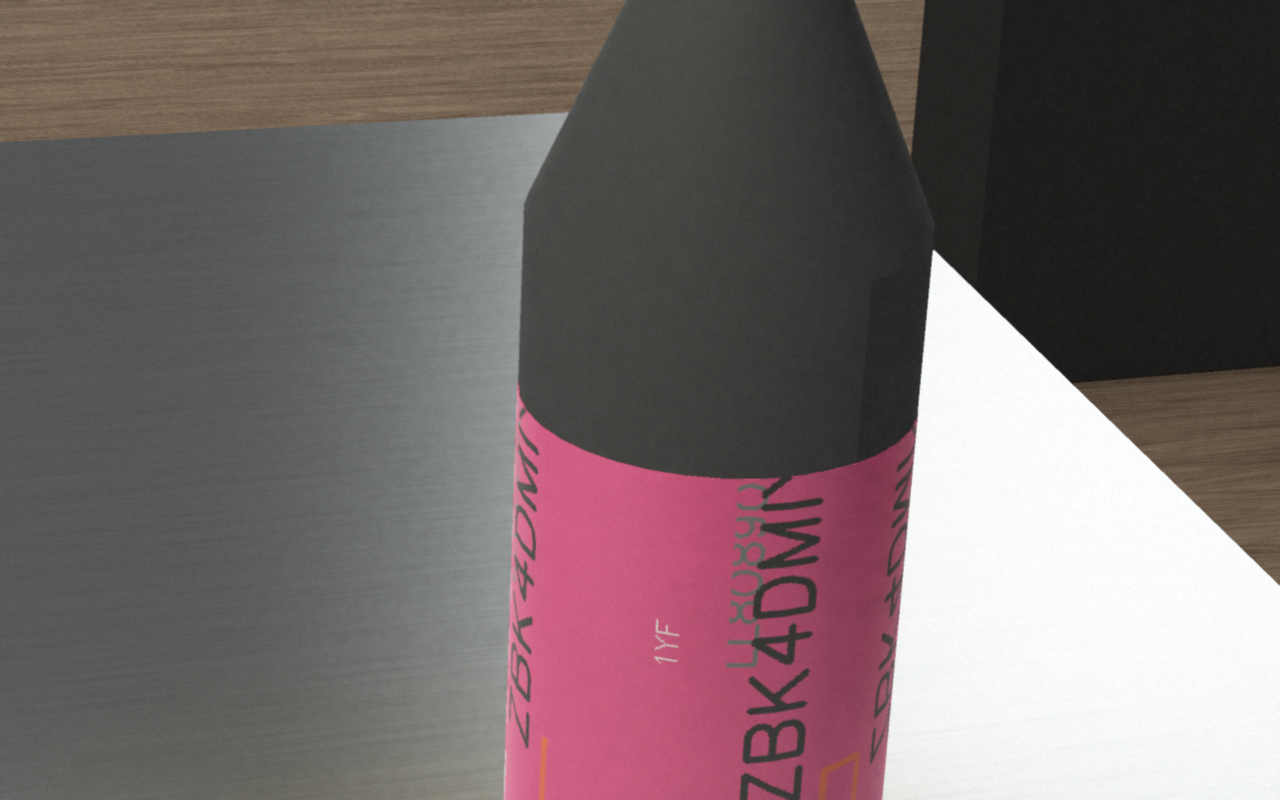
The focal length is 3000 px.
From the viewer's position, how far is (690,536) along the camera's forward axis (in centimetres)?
53.9

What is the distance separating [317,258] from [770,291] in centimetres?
52.3

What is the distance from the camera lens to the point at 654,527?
0.540 m

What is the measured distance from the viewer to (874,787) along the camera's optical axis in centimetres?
58.7

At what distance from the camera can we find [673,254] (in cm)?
52.1

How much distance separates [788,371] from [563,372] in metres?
0.042

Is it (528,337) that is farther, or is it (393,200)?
(393,200)

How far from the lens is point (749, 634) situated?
548 mm

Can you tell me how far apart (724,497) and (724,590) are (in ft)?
0.062

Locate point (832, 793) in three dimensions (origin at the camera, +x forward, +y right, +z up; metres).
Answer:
(0.572, 0.037, -0.075)

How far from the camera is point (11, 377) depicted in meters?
0.923

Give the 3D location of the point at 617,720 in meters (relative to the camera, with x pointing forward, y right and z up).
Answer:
(0.559, -0.004, -0.060)

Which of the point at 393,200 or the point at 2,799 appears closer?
the point at 2,799

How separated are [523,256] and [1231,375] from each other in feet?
7.664

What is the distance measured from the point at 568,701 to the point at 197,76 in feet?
9.796

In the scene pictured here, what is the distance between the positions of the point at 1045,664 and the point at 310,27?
9.750ft

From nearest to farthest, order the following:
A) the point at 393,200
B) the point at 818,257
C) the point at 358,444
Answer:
the point at 818,257, the point at 358,444, the point at 393,200

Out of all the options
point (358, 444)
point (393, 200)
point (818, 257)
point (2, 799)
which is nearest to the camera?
point (818, 257)

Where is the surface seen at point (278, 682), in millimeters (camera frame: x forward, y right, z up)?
(760, -92, -72)

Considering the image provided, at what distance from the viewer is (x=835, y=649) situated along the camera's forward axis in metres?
0.558

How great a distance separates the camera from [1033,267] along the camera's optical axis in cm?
271.4

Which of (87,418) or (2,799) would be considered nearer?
(2,799)

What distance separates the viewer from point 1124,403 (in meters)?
2.746
